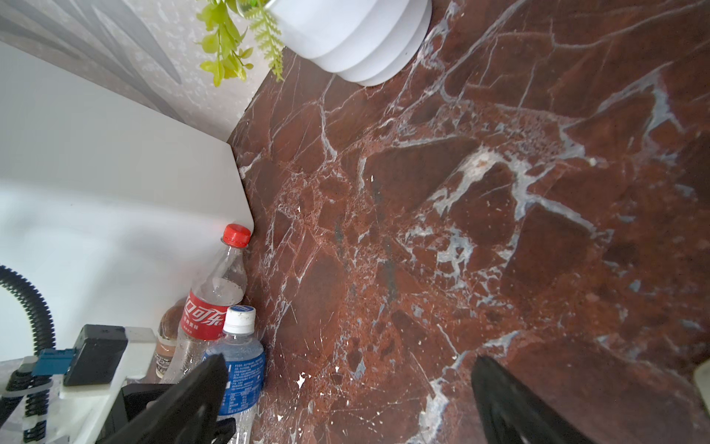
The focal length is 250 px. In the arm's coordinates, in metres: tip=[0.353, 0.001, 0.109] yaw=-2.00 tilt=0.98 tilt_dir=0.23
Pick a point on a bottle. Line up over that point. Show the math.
Bottle: pixel (220, 285)
Spot straight below the gripper: (443, 333)
Gap right in the image ≈ -0.247 m
Gap up in the image ≈ 0.033 m
Image right, in the arm's axes = (cos(yaw), sin(yaw)) = (cos(-2.00), sin(-2.00)) = (-0.416, -0.909)
Image up, in the arm's axes = (-sin(yaw), cos(yaw)) = (0.909, -0.416)
Move = gap right × image right + gap up × image up = -0.247 × (-0.416, -0.909) + 0.033 × (0.909, -0.416) = (0.133, 0.211) m
Target = tip + move = (0.353, 0.001) + (0.133, 0.211) = (0.486, 0.212) m
Length of the move = √(0.133² + 0.211²) = 0.249 m
Already lined up (within 0.02 m)? 0.249 ≥ 0.02, so no
